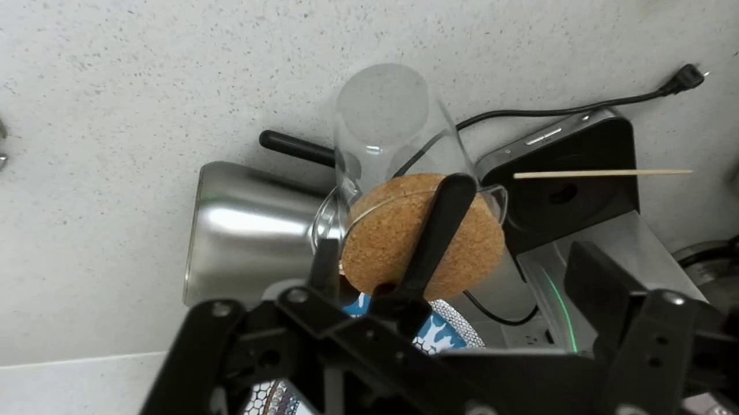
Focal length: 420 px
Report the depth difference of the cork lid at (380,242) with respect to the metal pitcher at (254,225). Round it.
-12 cm

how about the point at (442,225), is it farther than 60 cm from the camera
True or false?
false

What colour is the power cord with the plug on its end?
The power cord is black.

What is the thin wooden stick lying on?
The thin wooden stick is lying on a black and grey appliance.

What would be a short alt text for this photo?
Gripper above a metal container and cork-topped glass jar

